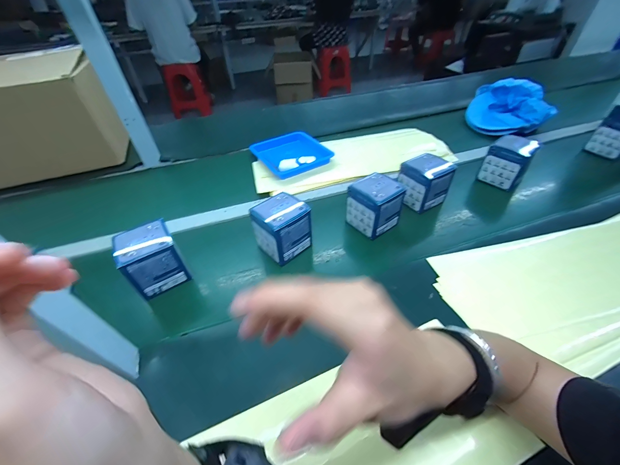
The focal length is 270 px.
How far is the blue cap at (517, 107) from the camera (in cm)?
85.1
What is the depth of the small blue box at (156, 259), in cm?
45.7
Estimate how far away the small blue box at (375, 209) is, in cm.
53.9
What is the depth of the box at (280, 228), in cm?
49.9
